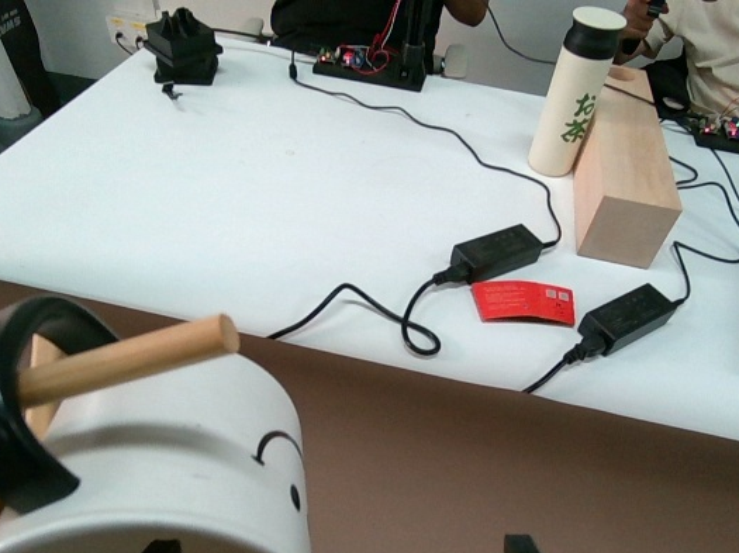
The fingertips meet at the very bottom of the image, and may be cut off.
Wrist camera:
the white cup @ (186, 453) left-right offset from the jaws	left: 0.040 metres
